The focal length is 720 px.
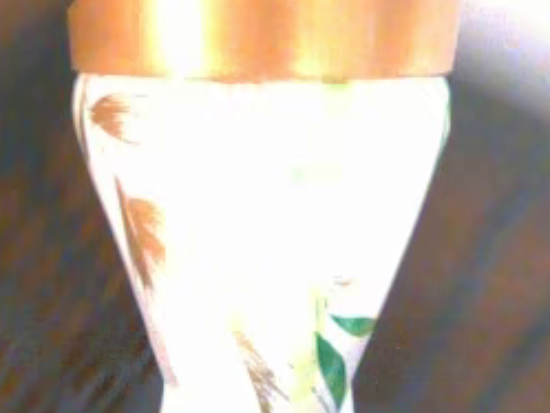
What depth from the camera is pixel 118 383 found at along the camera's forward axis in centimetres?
38.1

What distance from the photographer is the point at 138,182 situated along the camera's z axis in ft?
0.23

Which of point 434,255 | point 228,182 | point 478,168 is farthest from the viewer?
point 434,255

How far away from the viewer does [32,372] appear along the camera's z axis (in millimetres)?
310

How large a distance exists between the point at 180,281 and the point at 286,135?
0.02m

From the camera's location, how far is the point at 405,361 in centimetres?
37.4

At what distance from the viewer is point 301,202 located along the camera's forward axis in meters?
0.07

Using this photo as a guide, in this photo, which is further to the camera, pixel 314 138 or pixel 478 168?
pixel 478 168

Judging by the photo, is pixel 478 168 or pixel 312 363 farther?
pixel 478 168

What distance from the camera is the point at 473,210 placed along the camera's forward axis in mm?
278

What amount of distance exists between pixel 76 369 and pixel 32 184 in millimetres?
117

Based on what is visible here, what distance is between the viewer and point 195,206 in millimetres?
68

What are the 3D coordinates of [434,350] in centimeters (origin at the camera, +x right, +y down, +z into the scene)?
(7.8, 7.1, 35.2)

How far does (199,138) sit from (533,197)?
0.21m

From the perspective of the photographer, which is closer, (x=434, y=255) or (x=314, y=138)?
(x=314, y=138)

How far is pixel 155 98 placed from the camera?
69mm

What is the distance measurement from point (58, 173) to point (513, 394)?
0.742 feet

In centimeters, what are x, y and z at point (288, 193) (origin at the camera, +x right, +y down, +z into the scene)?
(0.1, -0.1, 6.7)

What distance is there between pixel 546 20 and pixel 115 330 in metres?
0.37

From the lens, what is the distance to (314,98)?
0.07 m

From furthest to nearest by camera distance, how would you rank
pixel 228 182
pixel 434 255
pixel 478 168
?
1. pixel 434 255
2. pixel 478 168
3. pixel 228 182

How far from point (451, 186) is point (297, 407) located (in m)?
0.22

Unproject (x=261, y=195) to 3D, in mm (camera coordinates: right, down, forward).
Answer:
(-1, -1, 67)
